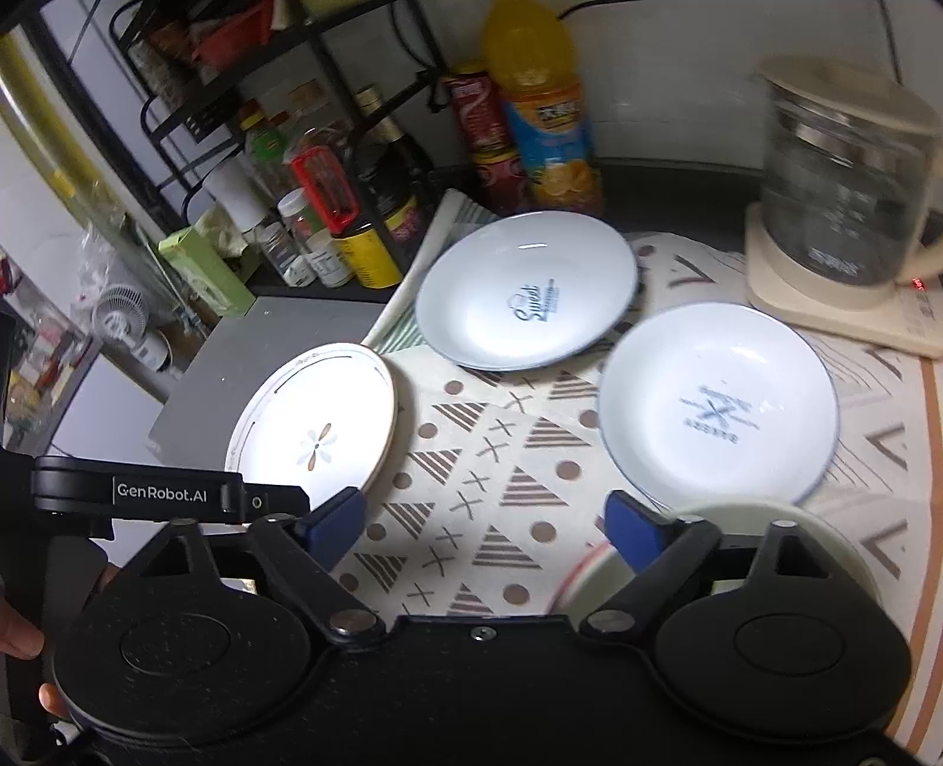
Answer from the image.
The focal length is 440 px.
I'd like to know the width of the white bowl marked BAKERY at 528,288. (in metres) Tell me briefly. 0.199 metres wide.
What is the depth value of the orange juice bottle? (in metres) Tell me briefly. About 0.290 metres from the camera.
